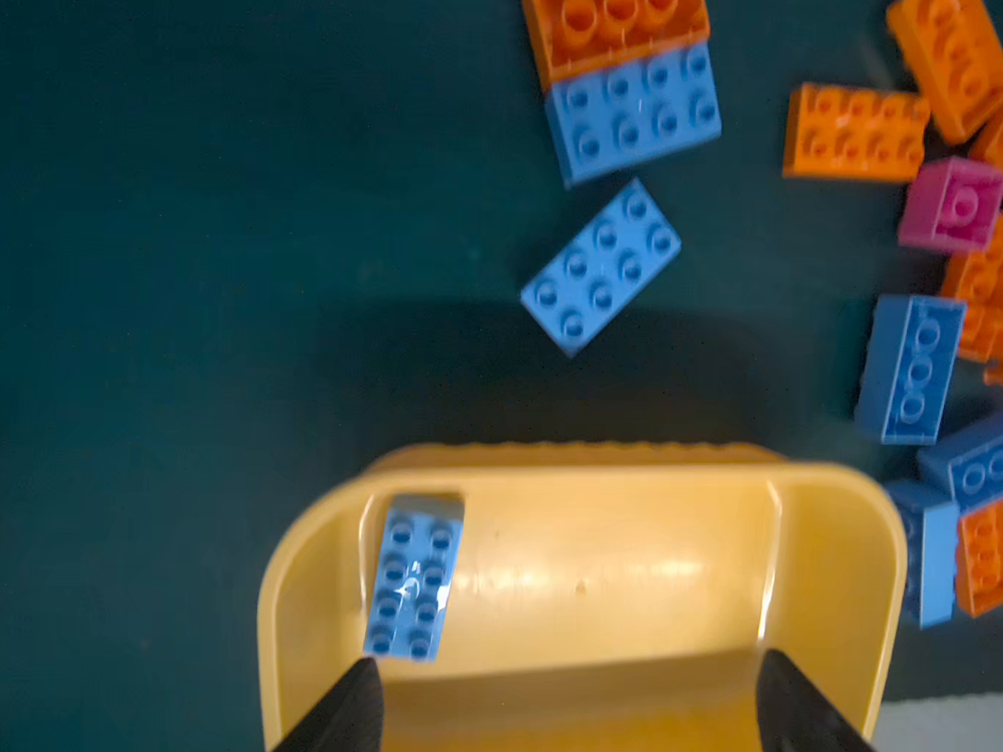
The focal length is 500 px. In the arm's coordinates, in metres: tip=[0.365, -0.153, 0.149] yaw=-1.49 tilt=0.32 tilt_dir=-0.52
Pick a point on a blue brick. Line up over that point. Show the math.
Blue brick: pixel (623, 246)
Going straight down, the gripper lands at: (504, 442)
Gap right in the image ≈ 0.049 m
Gap up in the image ≈ 0.080 m
Image right, in the arm's axes = (cos(yaw), sin(yaw)) = (cos(-1.49), sin(-1.49)) = (0.081, -0.997)
Image up, in the arm's axes = (-sin(yaw), cos(yaw)) = (0.997, 0.081)
Move = gap right · image right + gap up · image up = 0.049 · (0.081, -0.997) + 0.080 · (0.997, 0.081) = (0.084, -0.042) m
New position = tip + move = (0.365, -0.153) + (0.084, -0.042) = (0.449, -0.195) m
Length of the move = √(0.084² + (-0.042)²) = 0.094 m
Lined up already (within 0.02 m)? 0.094 ≥ 0.02, so no
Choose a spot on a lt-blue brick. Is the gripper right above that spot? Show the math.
Lt-blue brick: pixel (407, 609)
Going straight down, the gripper lands at: (504, 442)
Gap right in the image ≈ -0.044 m
Gap up in the image ≈ -0.061 m
Image right, in the arm's axes = (cos(yaw), sin(yaw)) = (cos(-1.49), sin(-1.49)) = (0.081, -0.997)
Image up, in the arm's axes = (-sin(yaw), cos(yaw)) = (0.997, 0.081)
Move = gap right · image right + gap up · image up = -0.044 · (0.081, -0.997) + (-0.061) · (0.997, 0.081) = (-0.064, 0.039) m
New position = tip + move = (0.365, -0.153) + (-0.064, 0.039) = (0.301, -0.114) m
Length of the move = √((-0.064)² + 0.039²) = 0.075 m
Lined up (within 0.02 m)? 0.075 ≥ 0.02, so no
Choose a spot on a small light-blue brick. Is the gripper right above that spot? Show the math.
Small light-blue brick: pixel (918, 323)
Going straight down, the gripper lands at: (504, 442)
Gap right in the image ≈ 0.192 m
Gap up in the image ≈ 0.049 m
Image right, in the arm's axes = (cos(yaw), sin(yaw)) = (cos(-1.49), sin(-1.49)) = (0.081, -0.997)
Image up, in the arm's axes = (-sin(yaw), cos(yaw)) = (0.997, 0.081)
Move = gap right · image right + gap up · image up = 0.192 · (0.081, -0.997) + 0.049 · (0.997, 0.081) = (0.064, -0.187) m
New position = tip + move = (0.365, -0.153) + (0.064, -0.187) = (0.429, -0.340) m
Length of the move = √(0.064² + (-0.187)²) = 0.198 m
Lined up (within 0.02 m)? 0.198 ≥ 0.02, so no
